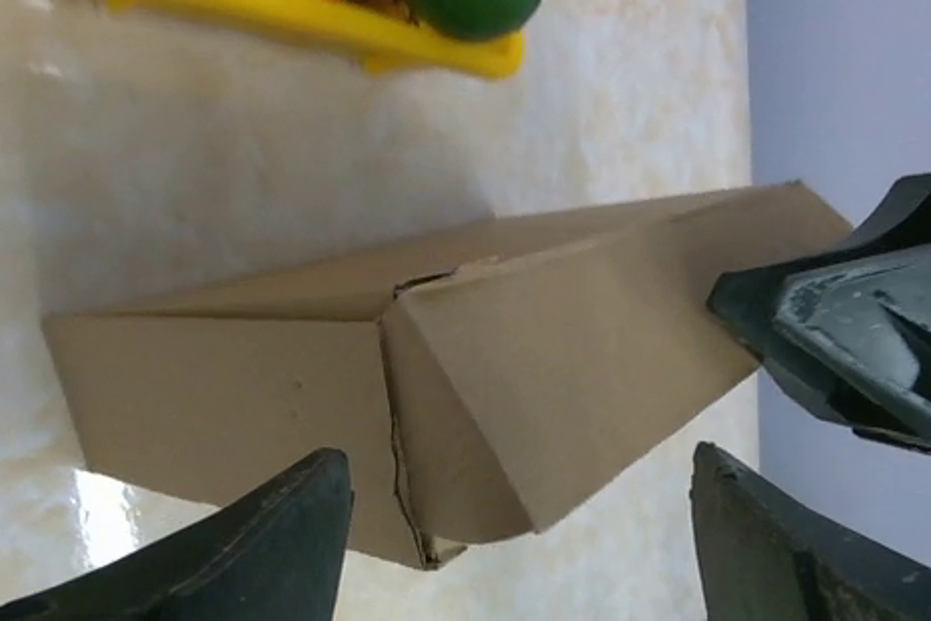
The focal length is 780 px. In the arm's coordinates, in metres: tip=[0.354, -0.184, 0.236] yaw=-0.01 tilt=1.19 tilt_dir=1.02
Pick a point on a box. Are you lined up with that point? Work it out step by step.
Box: pixel (494, 364)
Going straight down, the gripper lands at: (55, 435)
Error right in the picture ≈ 0.018 m
Error up in the picture ≈ 0.021 m
Picture right, in the arm's axes = (cos(yaw), sin(yaw)) = (cos(-0.01), sin(-0.01)) = (1.000, -0.010)
Picture up, in the arm's axes = (-sin(yaw), cos(yaw)) = (0.010, 1.000)
Move = error right × picture right + error up × picture up = 0.018 × (1.000, -0.010) + 0.021 × (0.010, 1.000) = (0.018, 0.021) m
New position = tip + move = (0.354, -0.184) + (0.018, 0.021) = (0.372, -0.163) m
Length of the move = √(0.018² + 0.021²) = 0.028 m
Lined up (within 0.02 m)? 0.028 ≥ 0.02, so no
